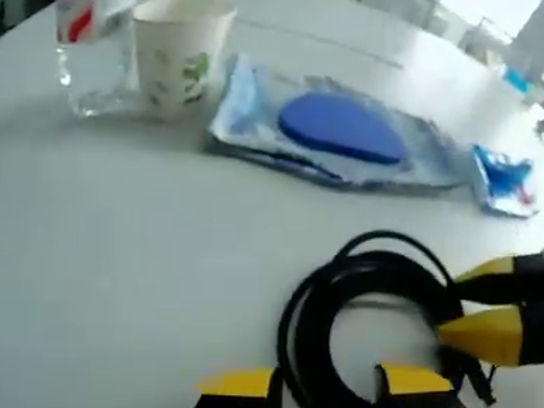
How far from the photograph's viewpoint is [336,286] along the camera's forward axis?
0.14m

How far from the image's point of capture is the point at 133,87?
23.0 centimetres

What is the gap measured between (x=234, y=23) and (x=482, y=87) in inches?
24.30

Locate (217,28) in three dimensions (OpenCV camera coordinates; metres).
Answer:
(-0.039, -0.114, 0.169)

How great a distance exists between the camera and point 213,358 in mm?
118

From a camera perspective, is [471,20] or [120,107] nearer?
[120,107]

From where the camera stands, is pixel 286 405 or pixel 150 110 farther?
pixel 150 110

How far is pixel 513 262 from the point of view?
0.13 meters

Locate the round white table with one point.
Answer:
[38,248]

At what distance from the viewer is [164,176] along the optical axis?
6.95 inches

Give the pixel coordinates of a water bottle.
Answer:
(93, 9)

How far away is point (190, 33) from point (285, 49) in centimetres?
21.6

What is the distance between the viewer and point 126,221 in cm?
15.2

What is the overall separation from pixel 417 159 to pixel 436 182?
0.03 meters

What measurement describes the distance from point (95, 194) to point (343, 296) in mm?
153

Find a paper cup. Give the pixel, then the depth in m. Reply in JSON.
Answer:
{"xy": [179, 51], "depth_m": 0.164}

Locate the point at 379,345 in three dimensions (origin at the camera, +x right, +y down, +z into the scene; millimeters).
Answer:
(54, 73, 134)

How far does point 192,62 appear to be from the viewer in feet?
0.58

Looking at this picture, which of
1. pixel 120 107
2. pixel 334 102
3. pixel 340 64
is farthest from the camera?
pixel 340 64

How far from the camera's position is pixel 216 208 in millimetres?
169

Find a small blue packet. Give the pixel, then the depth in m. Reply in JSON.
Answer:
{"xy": [503, 180], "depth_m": 0.261}
